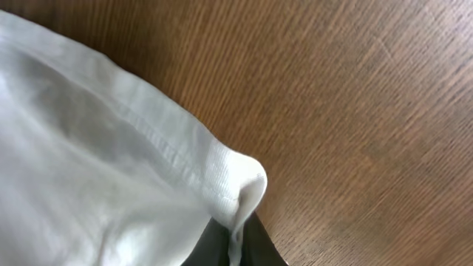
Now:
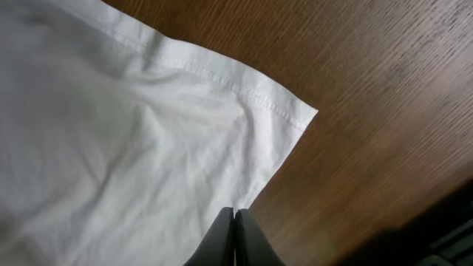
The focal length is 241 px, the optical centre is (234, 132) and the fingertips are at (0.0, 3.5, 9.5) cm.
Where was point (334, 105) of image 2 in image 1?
[398, 127]
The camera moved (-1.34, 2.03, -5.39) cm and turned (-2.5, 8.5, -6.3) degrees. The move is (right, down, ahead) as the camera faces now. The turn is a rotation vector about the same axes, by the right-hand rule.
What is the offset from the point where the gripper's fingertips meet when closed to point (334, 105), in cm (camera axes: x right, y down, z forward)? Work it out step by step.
Match in image 1: (398, 127)
Lens distortion: small
Without the rotation = (398, 127) rotated by (2.5, -8.5, 6.3) degrees = (350, 132)
Disparity in y = 132 − 105 = 27 px
Pixels from centre = 132 − 132 = 0 px
Depth = (focal length × move down − pixels from centre × move ahead) ÷ disparity = (241 × 2.03 − 0 × (-5.39)) ÷ 27 = (489.23 − 0) ÷ 27 = 489.23 ÷ 27 = 18.1 cm
Right of the camera = (x − centre x) × depth ÷ focal length = (334 − 234) × 18.1 ÷ 241 = 7.5 cm
Down from the camera = (y − centre y) × depth ÷ focal length = (105 − 132) × 18.1 ÷ 241 = -2.0 cm
From the fingertips = (right, down, depth) − fingertips = (7.5, -2.0, 18.1) − (0.0, 3.5, 9.5) = (7.5, -5.5, 8.6) cm
If I closed now, would that point be between the fingertips? no
